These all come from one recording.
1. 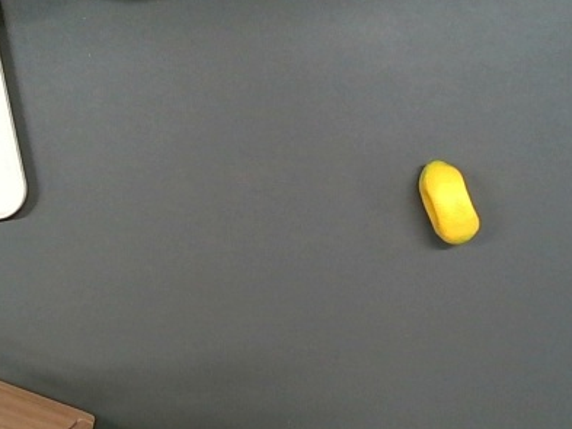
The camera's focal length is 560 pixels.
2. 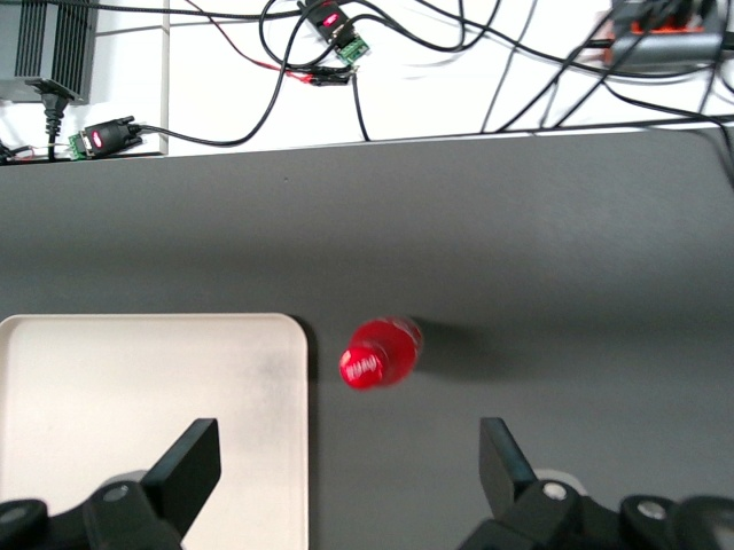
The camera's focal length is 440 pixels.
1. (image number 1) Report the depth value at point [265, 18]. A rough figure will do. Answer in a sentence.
Point [265, 18] sits 577 millimetres from the camera.
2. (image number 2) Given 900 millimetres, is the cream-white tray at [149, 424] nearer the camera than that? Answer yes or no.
yes
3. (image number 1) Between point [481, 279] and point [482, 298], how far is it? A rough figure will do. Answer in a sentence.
Point [481, 279] lies at a distance from point [482, 298] of about 21 millimetres.
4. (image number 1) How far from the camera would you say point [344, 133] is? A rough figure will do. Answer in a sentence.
The distance from the camera to point [344, 133] is 579 millimetres.
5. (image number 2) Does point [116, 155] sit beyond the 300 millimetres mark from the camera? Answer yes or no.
yes
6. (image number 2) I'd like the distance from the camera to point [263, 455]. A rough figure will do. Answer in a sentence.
The distance from the camera to point [263, 455] comes out to 455 millimetres.
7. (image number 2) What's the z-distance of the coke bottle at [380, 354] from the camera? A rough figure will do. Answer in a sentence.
The coke bottle at [380, 354] sits 269 millimetres from the camera.
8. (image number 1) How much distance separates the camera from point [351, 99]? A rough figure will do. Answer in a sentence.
The depth of point [351, 99] is 576 millimetres.
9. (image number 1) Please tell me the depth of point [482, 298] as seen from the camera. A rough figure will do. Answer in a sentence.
Point [482, 298] is at a depth of 581 millimetres.
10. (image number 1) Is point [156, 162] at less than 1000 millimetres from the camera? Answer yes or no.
yes
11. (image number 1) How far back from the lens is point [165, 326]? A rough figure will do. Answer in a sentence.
The picture puts point [165, 326] at a depth of 607 millimetres.
